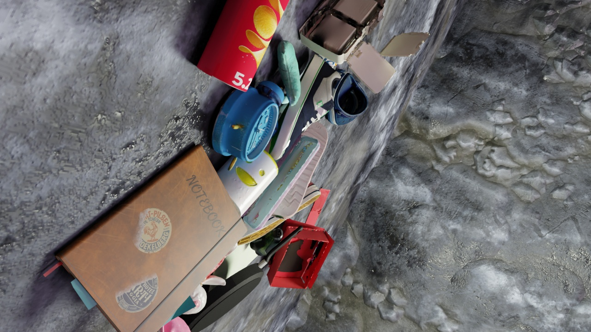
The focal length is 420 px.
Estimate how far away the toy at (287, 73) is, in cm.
69.6
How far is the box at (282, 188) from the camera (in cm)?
83.3
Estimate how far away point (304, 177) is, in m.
0.890
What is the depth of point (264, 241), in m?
0.997
